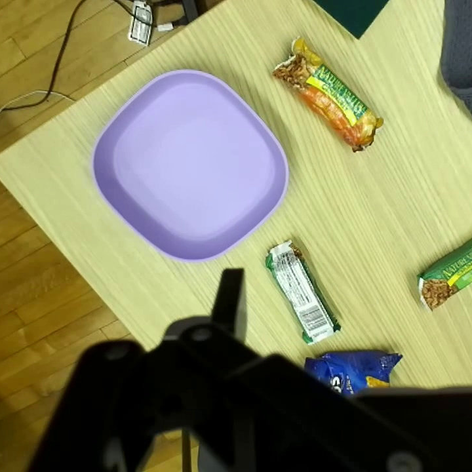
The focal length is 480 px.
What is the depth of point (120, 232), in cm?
55.4
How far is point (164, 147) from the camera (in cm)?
51.8
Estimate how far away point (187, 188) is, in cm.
53.6
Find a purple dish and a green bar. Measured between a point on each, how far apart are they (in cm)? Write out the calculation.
Purple dish: at (198, 163), depth: about 52.5 cm
Green bar: at (470, 265), depth: about 55.4 cm
Difference across the image: about 32.9 cm
Depth difference = 55.4 - 52.5 = 2.9 cm
Straight-line distance = sqrt(difference across the image^2 + depth difference^2) = sqrt(32.9^2 + 2.9^2) = 33.0 cm
